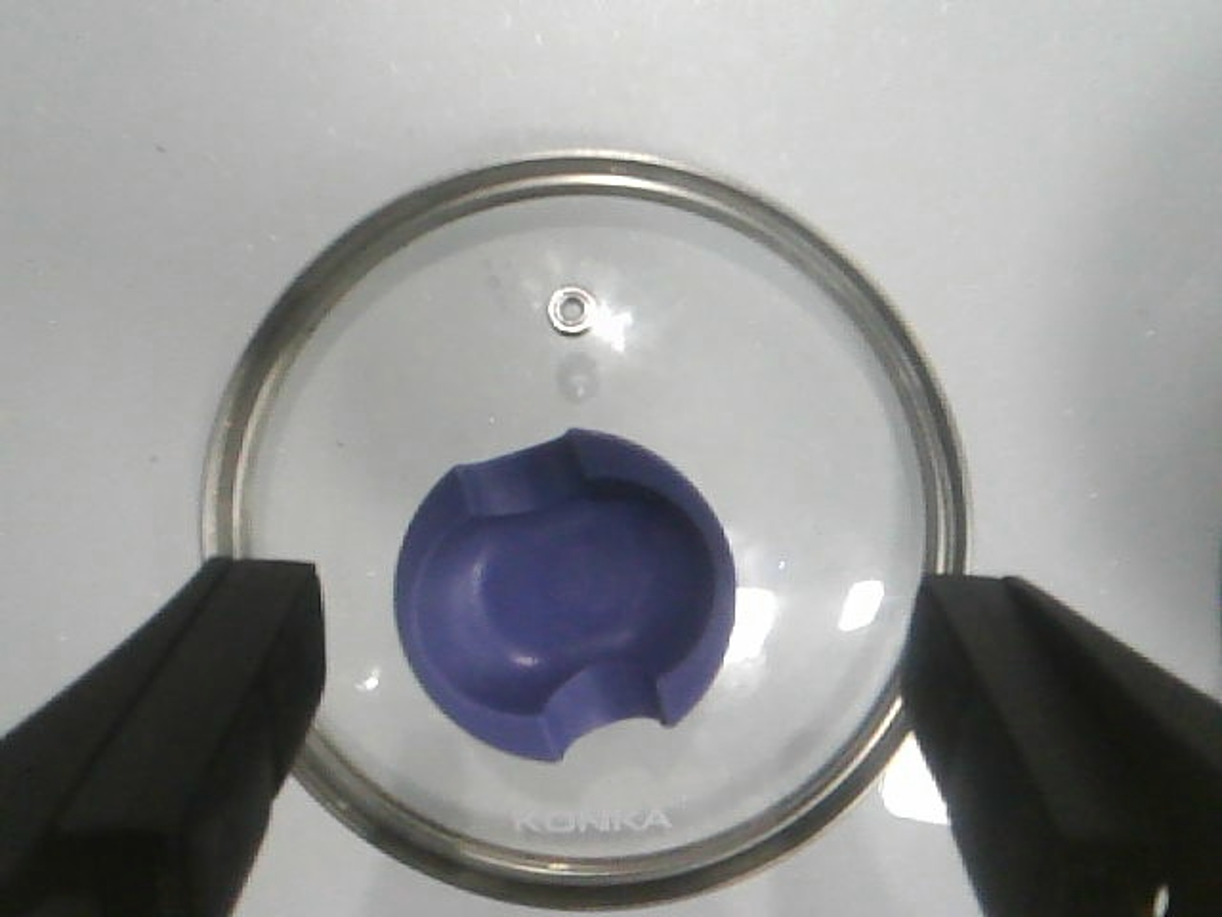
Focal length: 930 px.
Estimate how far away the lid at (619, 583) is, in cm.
21.5
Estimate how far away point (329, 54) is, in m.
0.213
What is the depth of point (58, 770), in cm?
7.4
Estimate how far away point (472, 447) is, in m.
0.221
